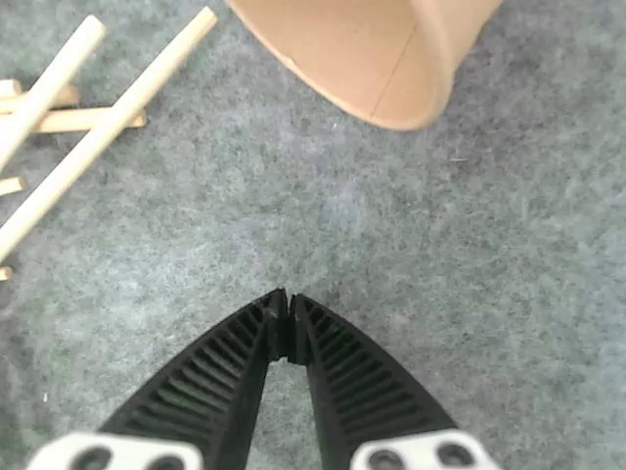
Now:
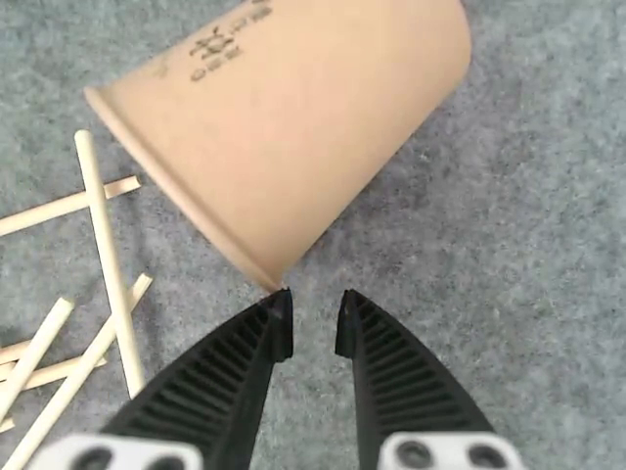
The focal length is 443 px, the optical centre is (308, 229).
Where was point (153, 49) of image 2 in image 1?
out of view
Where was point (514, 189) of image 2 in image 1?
out of view
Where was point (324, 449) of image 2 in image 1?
[403, 277]
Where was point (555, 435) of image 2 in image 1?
out of view
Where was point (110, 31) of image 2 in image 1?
out of view
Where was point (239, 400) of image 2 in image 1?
on the gripper
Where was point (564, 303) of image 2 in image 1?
out of view
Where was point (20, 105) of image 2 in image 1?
out of view
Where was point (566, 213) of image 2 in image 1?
out of view
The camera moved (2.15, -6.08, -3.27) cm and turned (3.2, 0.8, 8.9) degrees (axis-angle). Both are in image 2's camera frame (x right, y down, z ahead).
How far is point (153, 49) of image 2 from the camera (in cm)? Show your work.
In image 1: out of view, so can't triangulate
Depth ≈ 16.4 cm
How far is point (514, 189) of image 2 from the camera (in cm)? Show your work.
In image 1: out of view, so can't triangulate
Depth ≈ 15.6 cm
